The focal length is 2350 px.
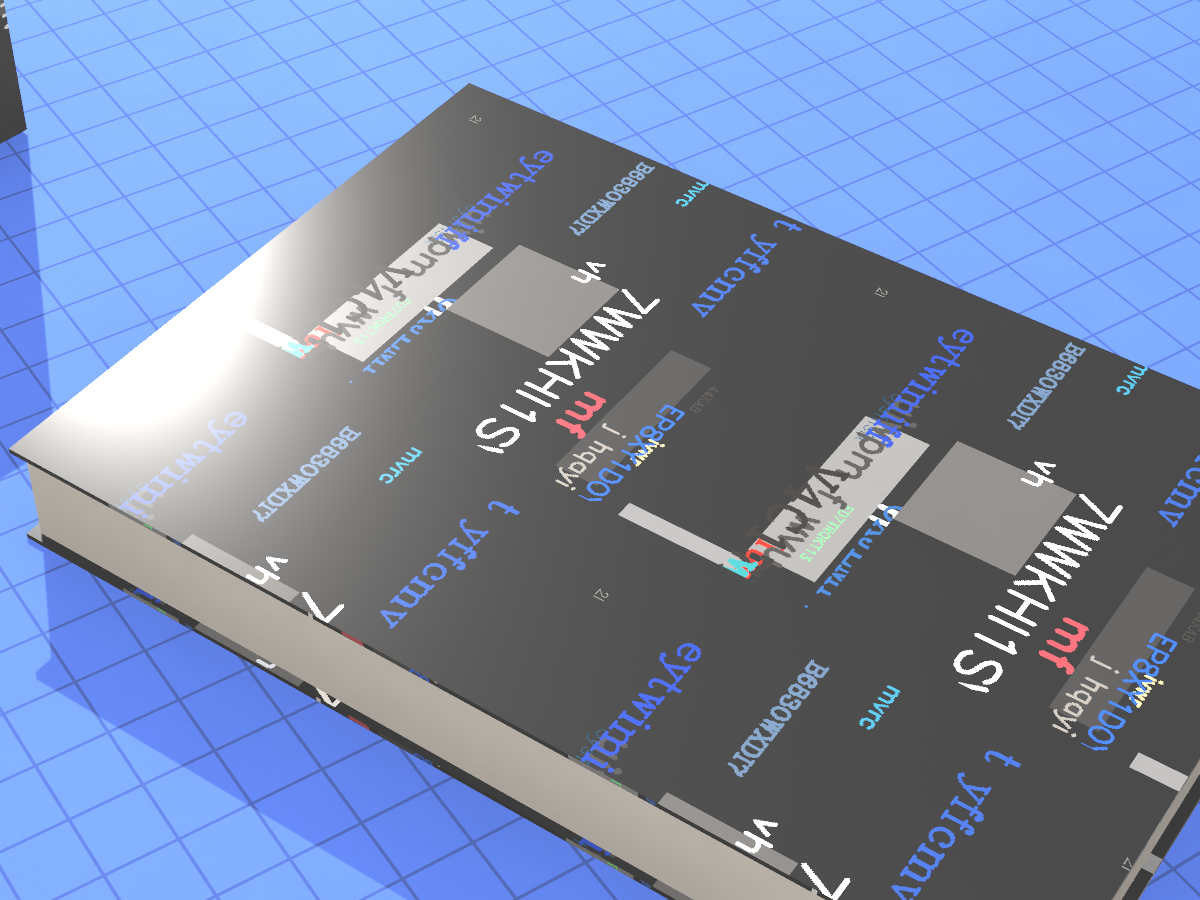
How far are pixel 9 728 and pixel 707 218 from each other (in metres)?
0.158

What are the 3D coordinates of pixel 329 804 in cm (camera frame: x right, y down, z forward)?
(-4.2, 5.5, 36.5)

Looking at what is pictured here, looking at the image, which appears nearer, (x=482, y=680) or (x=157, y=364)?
(x=482, y=680)

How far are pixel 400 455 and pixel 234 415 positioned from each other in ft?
0.099

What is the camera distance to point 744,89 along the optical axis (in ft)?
1.659

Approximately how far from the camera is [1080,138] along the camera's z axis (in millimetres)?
496

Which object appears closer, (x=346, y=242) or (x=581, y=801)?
(x=581, y=801)

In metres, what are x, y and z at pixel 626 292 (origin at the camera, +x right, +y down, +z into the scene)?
(0.005, -0.028, 0.423)

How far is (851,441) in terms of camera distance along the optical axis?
15.59 inches

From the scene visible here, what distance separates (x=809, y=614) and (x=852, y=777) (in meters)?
0.032

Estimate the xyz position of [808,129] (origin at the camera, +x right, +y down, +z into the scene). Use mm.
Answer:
(44, -68, 496)

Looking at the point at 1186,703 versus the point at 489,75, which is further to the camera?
the point at 489,75

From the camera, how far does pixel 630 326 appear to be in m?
0.416

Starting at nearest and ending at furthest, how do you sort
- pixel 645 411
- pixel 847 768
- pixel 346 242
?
1. pixel 847 768
2. pixel 645 411
3. pixel 346 242

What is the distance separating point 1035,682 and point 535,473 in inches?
3.49

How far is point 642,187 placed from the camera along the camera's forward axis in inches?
17.53

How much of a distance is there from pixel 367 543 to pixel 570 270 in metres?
0.077

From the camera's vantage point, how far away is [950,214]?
0.476 meters

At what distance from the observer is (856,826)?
1.108ft

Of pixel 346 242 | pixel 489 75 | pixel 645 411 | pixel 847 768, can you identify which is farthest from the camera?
pixel 489 75

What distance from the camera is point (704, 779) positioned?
343mm

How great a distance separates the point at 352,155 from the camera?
486 mm

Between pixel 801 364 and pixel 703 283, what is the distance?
27 millimetres
